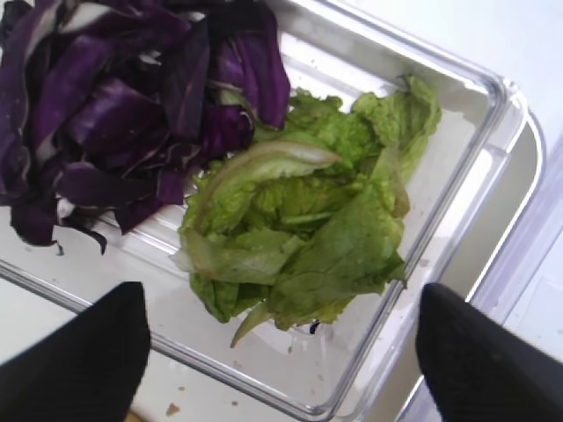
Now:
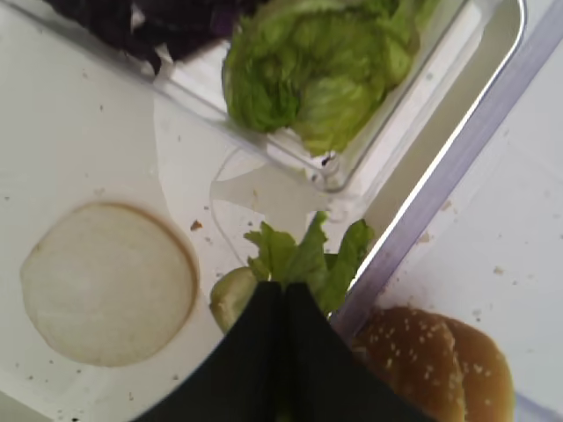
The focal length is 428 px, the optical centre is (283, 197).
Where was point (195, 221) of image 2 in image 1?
[171, 405]
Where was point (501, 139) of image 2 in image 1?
[530, 279]
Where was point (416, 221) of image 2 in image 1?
hidden
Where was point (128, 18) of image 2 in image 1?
[55, 207]
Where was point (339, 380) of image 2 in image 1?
on the gripper
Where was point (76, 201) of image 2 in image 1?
hidden
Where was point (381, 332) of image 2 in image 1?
out of view
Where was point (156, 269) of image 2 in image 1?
out of view
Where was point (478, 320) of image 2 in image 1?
out of view
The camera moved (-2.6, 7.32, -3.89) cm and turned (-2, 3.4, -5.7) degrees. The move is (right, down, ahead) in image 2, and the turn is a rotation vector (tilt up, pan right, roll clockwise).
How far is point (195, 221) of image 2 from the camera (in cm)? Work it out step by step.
Same point in image 1: (171, 405)
Lens distortion: small
Corrected for the turn = (171, 405) rotated by (2, -3.4, 5.7) degrees = (126, 377)
Shift in y = 377 - 221 = 156 px
Pixels from centre = 377 - 197 = 180 px
Depth = (focal length * move down - pixels from centre * move ahead) / shift = (428 * 7.32 - 180 * (-3.89)) / 156 = (3132.96 - (-700.2)) / 156 = 3833.16 / 156 = 24.6 cm
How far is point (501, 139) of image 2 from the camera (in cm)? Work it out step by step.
Same point in image 1: (530, 279)
Lens distortion: small
Corrected for the turn = (530, 279) rotated by (2, -3.4, 5.7) degrees = (488, 283)
Shift in y = 283 - 139 = 144 px
Pixels from centre = 283 - 197 = 86 px
Depth = (focal length * move down - pixels from centre * move ahead) / shift = (428 * 7.32 - 86 * (-3.89)) / 144 = (3132.96 - (-334.54)) / 144 = 3467.5 / 144 = 24.1 cm
